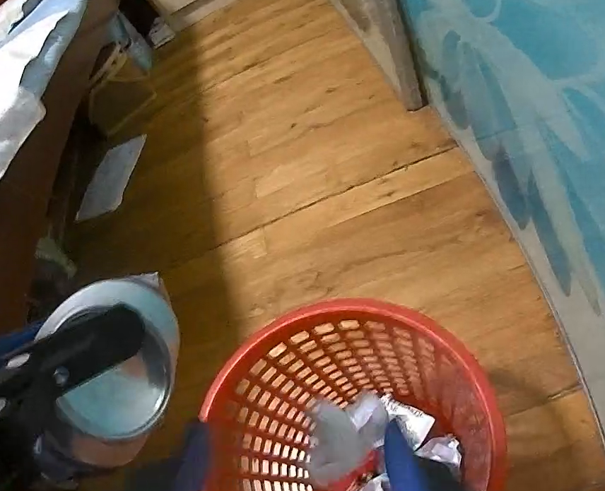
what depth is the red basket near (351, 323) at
0.41m

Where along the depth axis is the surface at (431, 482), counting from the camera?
0.08m

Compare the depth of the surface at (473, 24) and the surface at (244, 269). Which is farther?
the surface at (244, 269)

